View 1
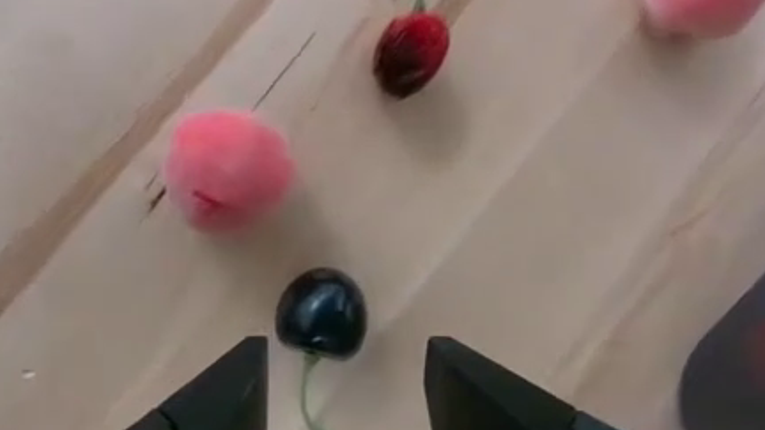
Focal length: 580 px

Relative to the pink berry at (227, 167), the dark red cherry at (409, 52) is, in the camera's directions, 46 mm right, 33 mm up and 16 mm forward.
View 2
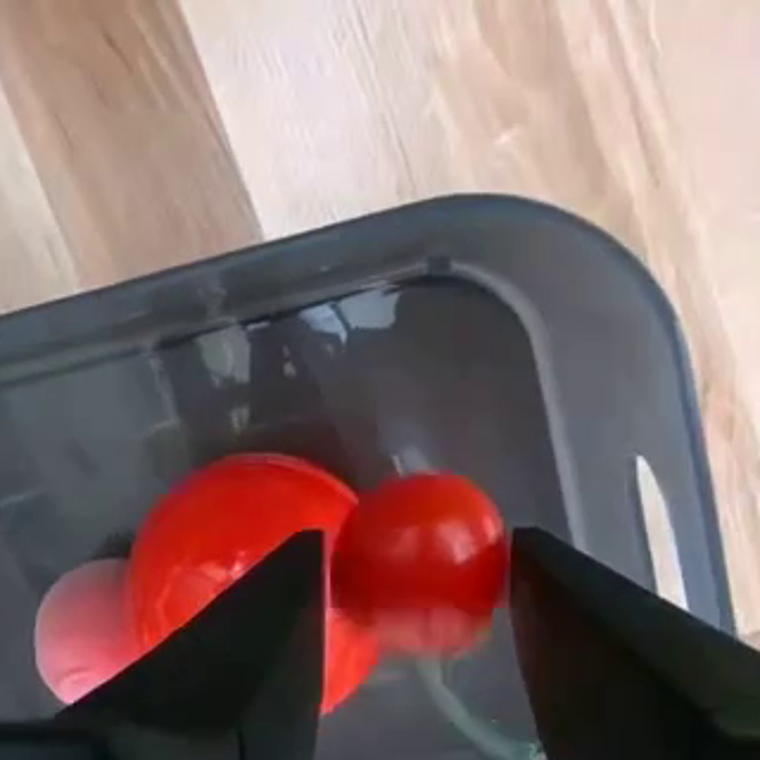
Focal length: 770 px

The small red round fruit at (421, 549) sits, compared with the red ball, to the right in the photo.
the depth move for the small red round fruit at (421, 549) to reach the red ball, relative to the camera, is farther
